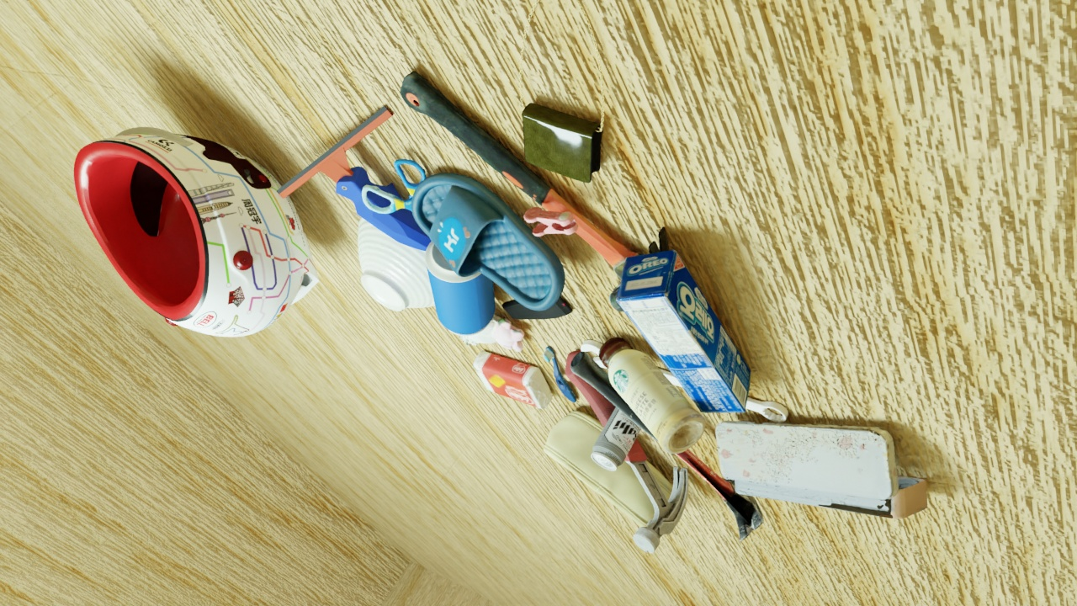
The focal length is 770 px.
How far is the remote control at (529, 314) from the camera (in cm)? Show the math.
Opposite edges: (506, 312), (571, 305)
True size across the view ≈ 8.5 cm
Size in the image = √((571 − 506)² + (312 − 305)²) = 65 px
Depth = focal length × true size ÷ size in the image = 770 × 8.5 ÷ 65 = 100.7 cm
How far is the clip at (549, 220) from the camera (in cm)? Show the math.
Opposite edges: (527, 223), (574, 219)
True size across the view ≈ 4.7 cm
Size in the image = √((574 − 527)² + (223 − 219)²) = 47 px
Depth = focal length × true size ÷ size in the image = 770 × 4.7 ÷ 47 = 77.0 cm
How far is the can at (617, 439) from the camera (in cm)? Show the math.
Opposite edges: (627, 415), (598, 465)
True size across the view ≈ 7.7 cm
Size in the image = √((627 − 598)² + (465 − 415)²) = 58 px
Depth = focal length × true size ÷ size in the image = 770 × 7.7 ÷ 58 = 102.2 cm
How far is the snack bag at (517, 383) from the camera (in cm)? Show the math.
Opposite edges: (473, 365), (552, 393)
True size across the view ≈ 12.9 cm
Size in the image = √((552 − 473)² + (393 − 365)²) = 84 px
Depth = focal length × true size ÷ size in the image = 770 × 12.9 ÷ 84 = 118.2 cm
